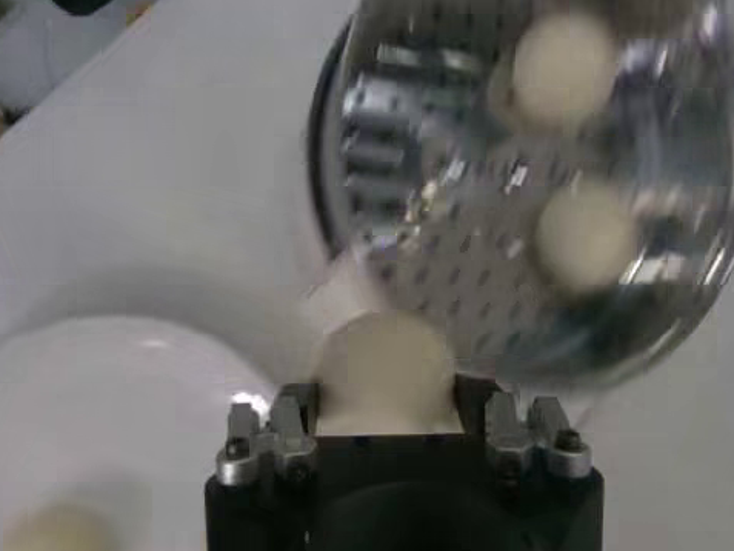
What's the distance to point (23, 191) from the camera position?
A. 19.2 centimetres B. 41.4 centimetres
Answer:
B. 41.4 centimetres
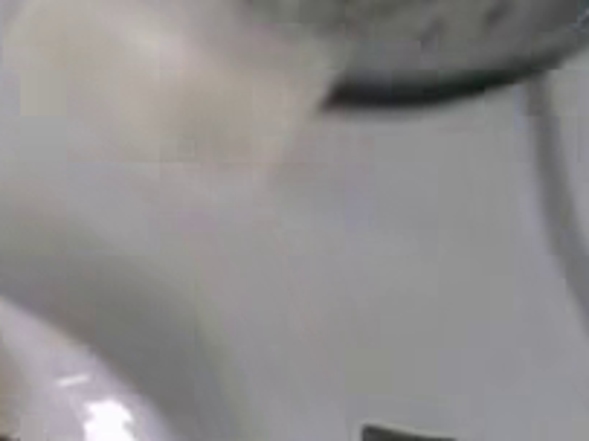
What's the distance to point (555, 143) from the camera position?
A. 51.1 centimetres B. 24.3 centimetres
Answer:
A. 51.1 centimetres
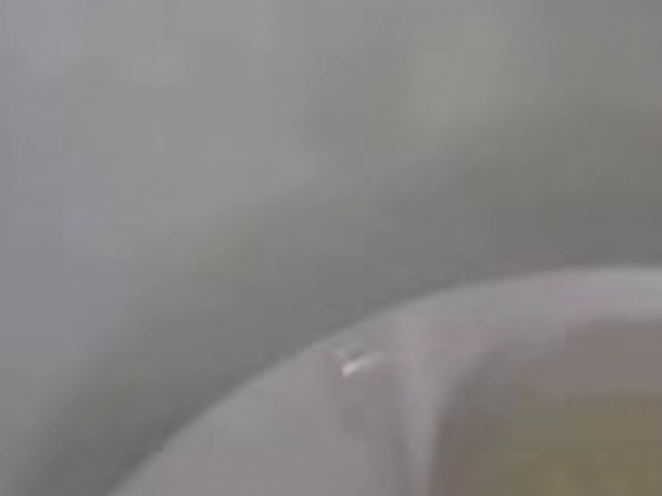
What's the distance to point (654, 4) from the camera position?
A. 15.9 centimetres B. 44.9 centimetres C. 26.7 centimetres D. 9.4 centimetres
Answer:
C. 26.7 centimetres
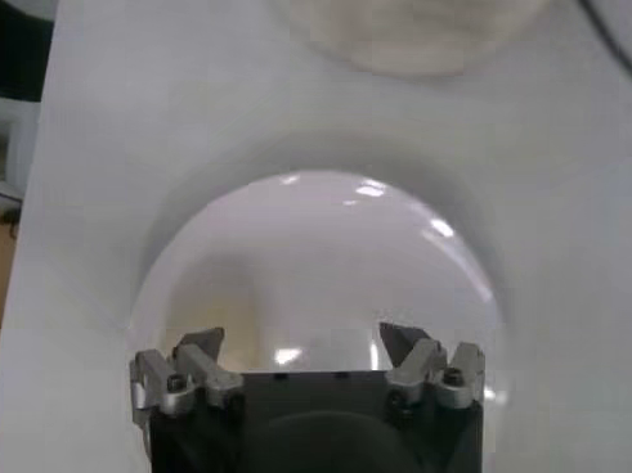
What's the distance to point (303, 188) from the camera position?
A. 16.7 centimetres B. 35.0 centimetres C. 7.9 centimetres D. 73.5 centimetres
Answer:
B. 35.0 centimetres
